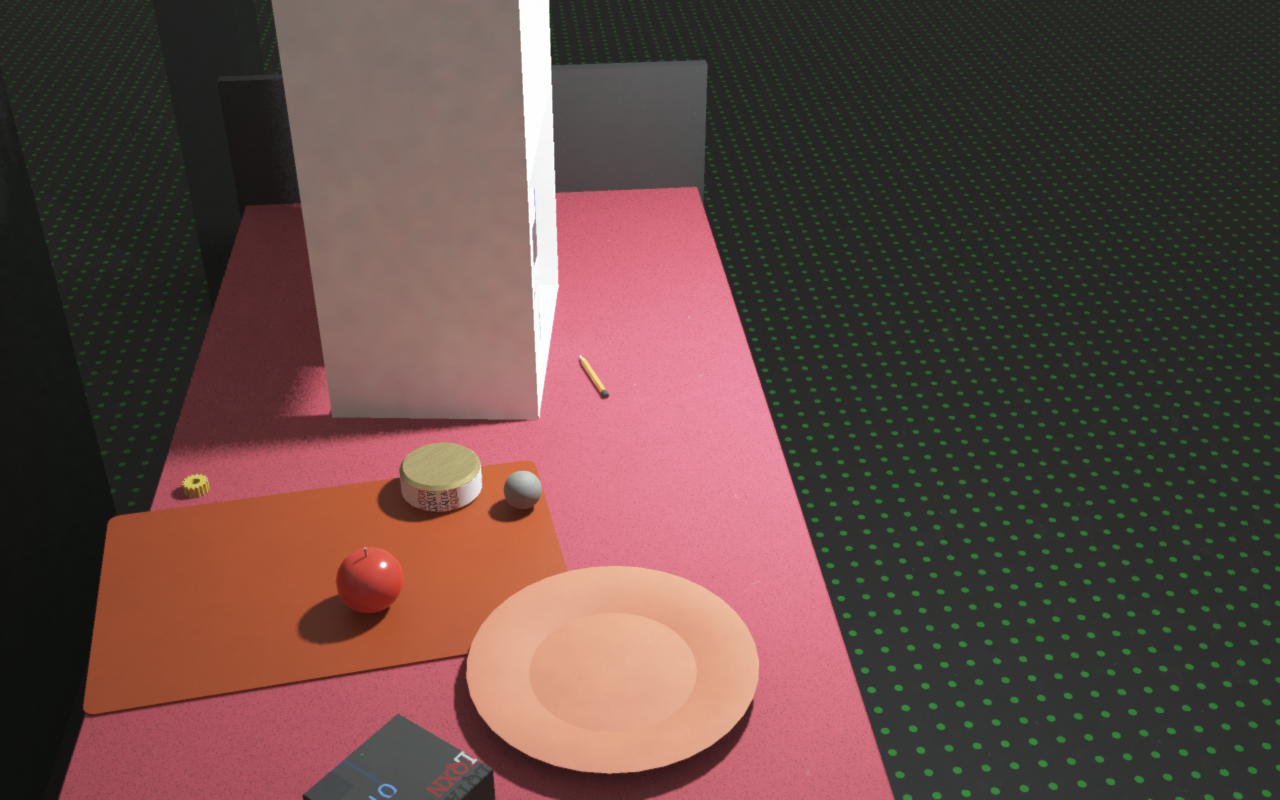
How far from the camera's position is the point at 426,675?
124.8cm

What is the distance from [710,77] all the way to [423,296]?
119.07 inches

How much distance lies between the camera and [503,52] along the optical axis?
135.4 cm

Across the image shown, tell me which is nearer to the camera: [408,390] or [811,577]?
[811,577]

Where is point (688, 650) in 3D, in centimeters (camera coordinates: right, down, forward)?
(4.4, 22.9, 126.5)

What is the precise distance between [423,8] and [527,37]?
0.34 m

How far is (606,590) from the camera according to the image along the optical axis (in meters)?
1.32

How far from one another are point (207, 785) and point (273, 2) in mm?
725

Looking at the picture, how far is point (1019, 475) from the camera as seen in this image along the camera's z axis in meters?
2.59

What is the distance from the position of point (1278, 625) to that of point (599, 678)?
1483mm

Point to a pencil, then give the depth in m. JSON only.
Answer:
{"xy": [594, 378], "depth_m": 1.652}

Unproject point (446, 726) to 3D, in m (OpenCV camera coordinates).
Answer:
(-0.167, 0.282, 1.196)

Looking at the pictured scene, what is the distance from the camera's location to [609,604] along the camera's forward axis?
4.308 feet

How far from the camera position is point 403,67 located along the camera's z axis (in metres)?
1.36

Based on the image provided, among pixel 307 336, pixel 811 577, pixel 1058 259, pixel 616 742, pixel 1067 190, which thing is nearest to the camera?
pixel 616 742

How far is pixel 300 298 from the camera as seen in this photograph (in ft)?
6.00

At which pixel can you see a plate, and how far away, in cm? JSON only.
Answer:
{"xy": [612, 669], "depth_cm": 124.5}

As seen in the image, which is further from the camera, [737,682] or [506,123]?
[506,123]

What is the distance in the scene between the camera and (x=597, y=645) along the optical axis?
1.27 meters
